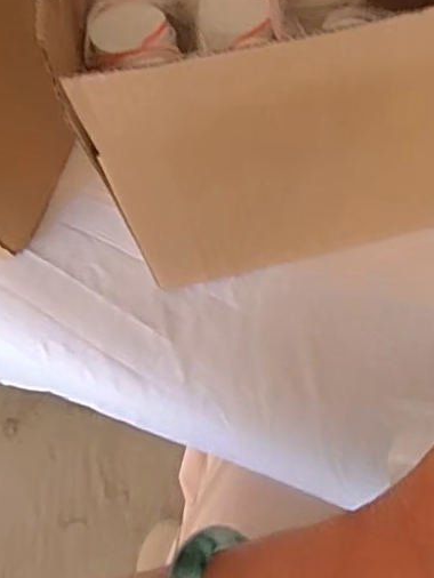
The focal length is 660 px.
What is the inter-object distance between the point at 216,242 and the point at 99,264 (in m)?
0.103

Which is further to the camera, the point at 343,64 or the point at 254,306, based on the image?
the point at 254,306

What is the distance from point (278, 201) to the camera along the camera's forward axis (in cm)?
39.0

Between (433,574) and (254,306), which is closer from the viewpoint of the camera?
(433,574)

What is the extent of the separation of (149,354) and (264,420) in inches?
3.40

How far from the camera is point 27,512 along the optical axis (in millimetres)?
1063

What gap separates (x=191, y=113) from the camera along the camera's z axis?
298mm

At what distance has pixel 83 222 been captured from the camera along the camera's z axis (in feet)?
1.610

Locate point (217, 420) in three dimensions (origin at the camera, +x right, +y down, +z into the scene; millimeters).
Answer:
(2, 79, 441)

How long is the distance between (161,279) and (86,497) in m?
0.700

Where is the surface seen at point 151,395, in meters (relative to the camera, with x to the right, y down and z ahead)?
(-0.040, 0.065, 0.456)

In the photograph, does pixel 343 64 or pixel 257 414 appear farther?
pixel 257 414

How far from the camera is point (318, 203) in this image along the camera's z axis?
396 mm

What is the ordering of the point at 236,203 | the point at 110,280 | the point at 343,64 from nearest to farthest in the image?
the point at 343,64
the point at 236,203
the point at 110,280

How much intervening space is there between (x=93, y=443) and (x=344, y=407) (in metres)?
0.729

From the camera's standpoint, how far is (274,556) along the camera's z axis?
0.253 metres

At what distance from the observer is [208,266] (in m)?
0.438

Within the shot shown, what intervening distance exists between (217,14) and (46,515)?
89.1cm

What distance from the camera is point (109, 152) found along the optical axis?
12.46 inches

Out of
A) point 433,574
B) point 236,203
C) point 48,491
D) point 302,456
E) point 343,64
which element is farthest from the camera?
point 48,491

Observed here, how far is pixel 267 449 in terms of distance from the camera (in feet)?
1.410

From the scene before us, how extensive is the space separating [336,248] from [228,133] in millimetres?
151

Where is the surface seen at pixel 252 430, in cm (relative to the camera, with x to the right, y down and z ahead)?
(2.4, 8.4, 43.4)
